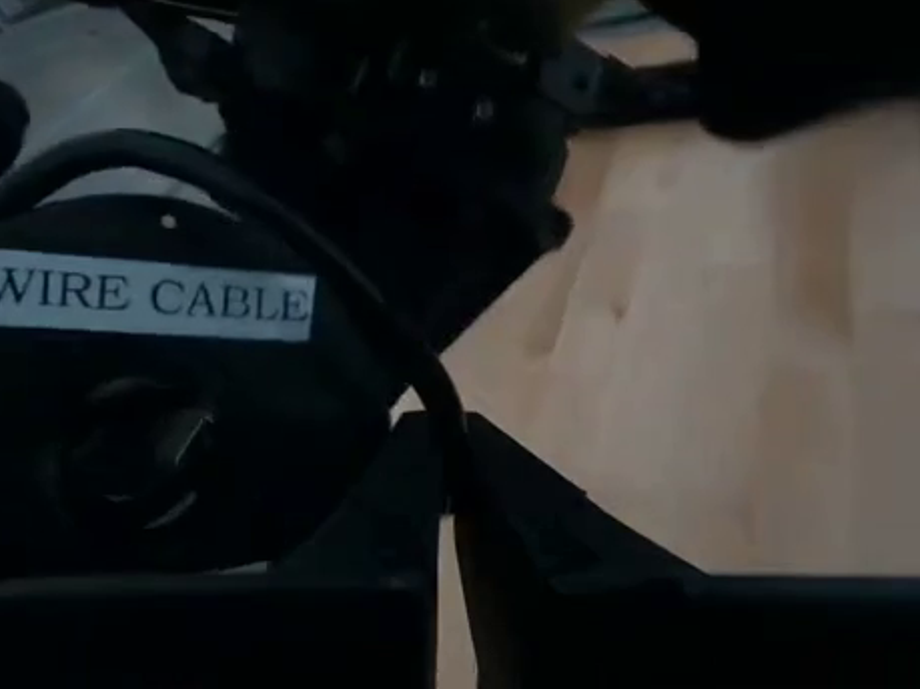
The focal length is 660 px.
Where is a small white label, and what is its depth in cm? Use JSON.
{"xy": [33, 289], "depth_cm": 10.1}
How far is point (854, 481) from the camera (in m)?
0.321
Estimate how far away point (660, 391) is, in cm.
39.6
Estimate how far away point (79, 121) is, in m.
3.444
